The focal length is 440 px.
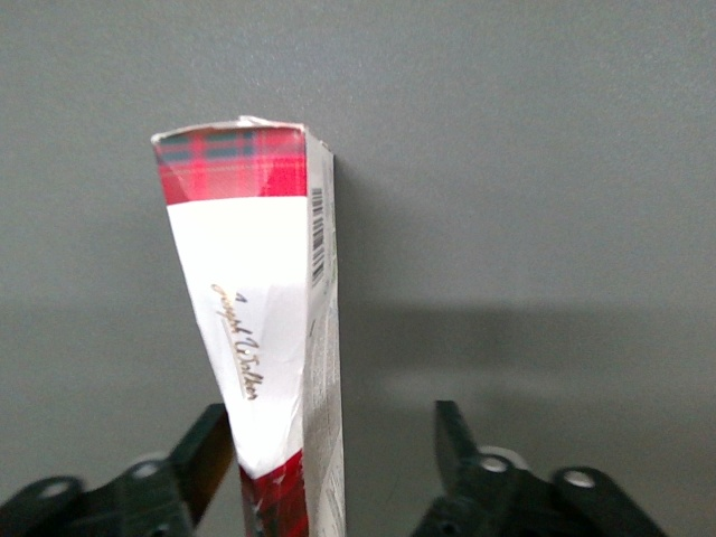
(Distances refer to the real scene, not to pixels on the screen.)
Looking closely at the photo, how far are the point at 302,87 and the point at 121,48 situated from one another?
87mm

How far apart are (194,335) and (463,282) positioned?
141mm

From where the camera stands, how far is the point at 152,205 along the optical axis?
21.4 centimetres

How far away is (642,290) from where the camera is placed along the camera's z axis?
215mm

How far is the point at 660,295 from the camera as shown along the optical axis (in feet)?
0.70

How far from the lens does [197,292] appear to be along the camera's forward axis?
0.353 feet

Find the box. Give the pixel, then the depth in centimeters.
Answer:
(263, 335), 10.8 centimeters

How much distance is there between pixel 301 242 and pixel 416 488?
185 millimetres

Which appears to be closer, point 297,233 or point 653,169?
point 297,233

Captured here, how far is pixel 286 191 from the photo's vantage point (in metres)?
0.10

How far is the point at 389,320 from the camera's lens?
0.723ft

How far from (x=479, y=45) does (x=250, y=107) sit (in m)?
0.11

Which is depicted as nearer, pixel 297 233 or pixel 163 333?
pixel 297 233

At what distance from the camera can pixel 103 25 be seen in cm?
20.1

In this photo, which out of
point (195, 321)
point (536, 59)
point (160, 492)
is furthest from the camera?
point (195, 321)

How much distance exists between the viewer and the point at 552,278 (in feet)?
0.70

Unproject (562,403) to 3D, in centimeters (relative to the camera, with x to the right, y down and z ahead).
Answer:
(10.5, 6.7, 22.5)

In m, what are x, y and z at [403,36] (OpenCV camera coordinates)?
(0.019, -0.110, 0.199)
